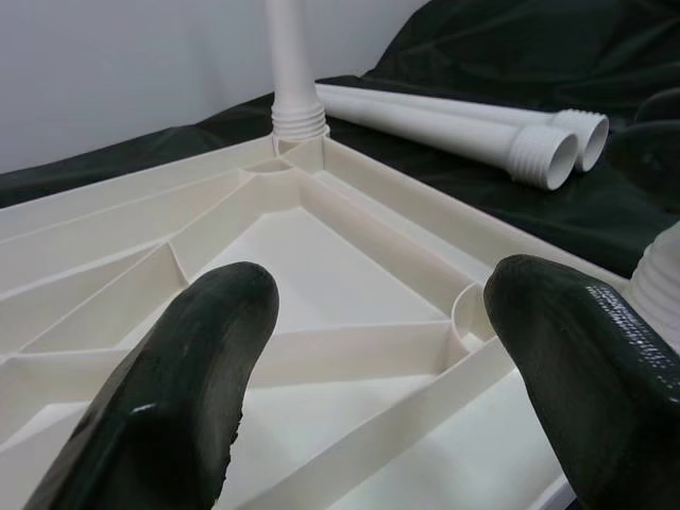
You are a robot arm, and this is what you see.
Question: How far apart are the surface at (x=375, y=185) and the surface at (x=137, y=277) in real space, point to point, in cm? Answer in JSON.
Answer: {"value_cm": 18.8}

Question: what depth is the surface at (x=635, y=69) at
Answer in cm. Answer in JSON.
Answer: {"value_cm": 51.9}

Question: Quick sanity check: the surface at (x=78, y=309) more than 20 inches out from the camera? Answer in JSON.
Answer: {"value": false}

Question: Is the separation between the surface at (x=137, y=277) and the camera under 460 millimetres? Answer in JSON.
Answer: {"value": true}

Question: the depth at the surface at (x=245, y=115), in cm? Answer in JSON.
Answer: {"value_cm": 54.8}

